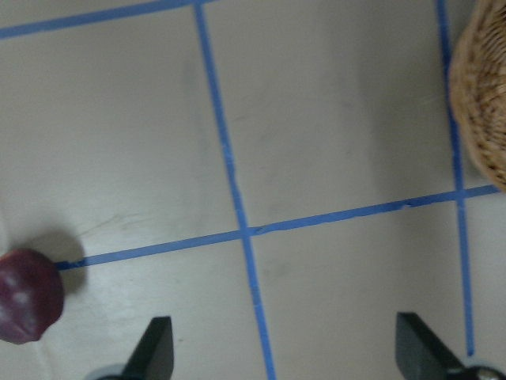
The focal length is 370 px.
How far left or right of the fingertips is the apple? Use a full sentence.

The lateral shift required before the jaws line up with the apple is 22.2 cm left.

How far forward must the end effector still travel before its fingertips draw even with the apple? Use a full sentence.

Along the gripper's pointing direction, the apple lies ahead of the fingertips by 17.9 cm.

